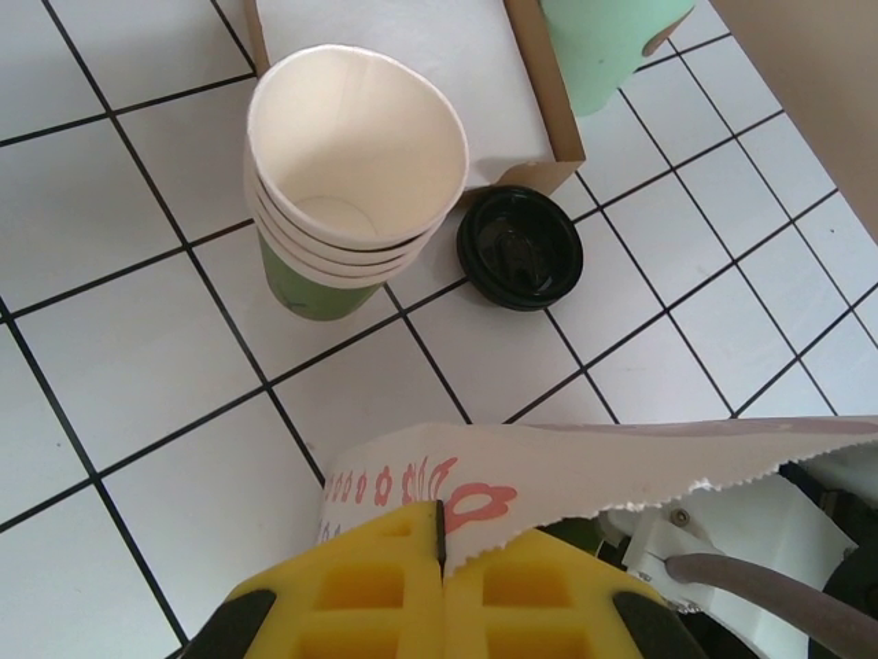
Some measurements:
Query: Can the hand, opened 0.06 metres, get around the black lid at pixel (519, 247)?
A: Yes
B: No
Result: B
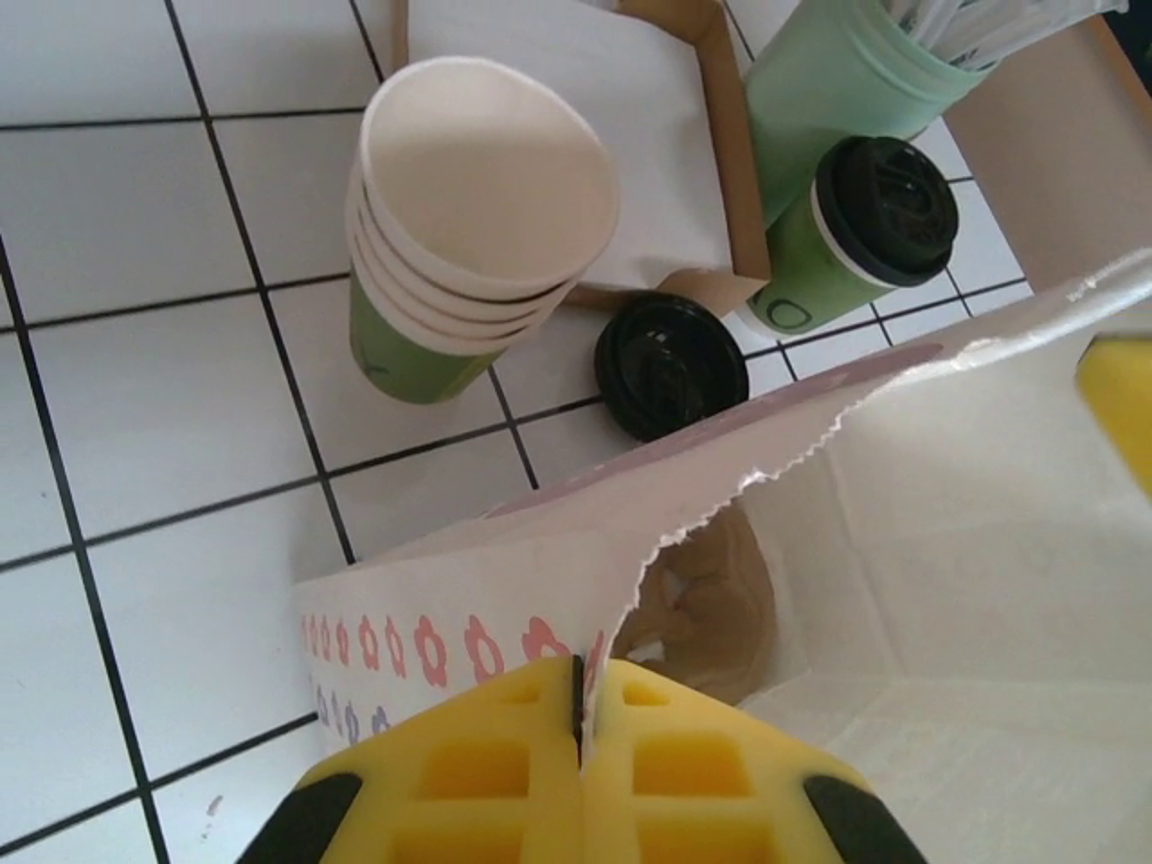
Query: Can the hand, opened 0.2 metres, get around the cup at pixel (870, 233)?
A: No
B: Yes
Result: B
